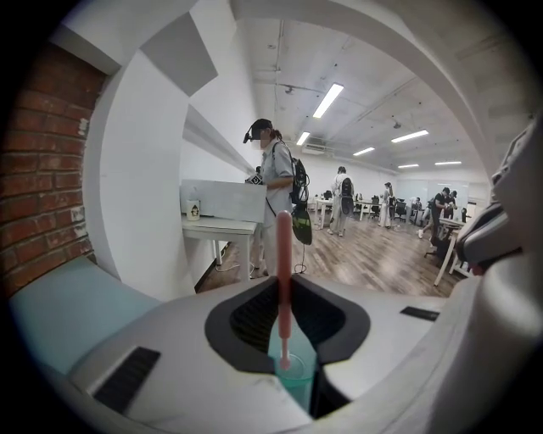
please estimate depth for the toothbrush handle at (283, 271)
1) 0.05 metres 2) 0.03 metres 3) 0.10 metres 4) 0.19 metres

3

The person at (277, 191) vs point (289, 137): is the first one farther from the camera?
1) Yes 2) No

2

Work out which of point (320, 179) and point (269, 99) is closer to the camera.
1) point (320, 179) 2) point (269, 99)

2

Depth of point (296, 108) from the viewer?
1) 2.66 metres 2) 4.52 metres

1

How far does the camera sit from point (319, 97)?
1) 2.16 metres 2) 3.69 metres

1

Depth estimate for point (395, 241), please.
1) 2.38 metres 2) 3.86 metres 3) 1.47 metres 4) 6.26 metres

1

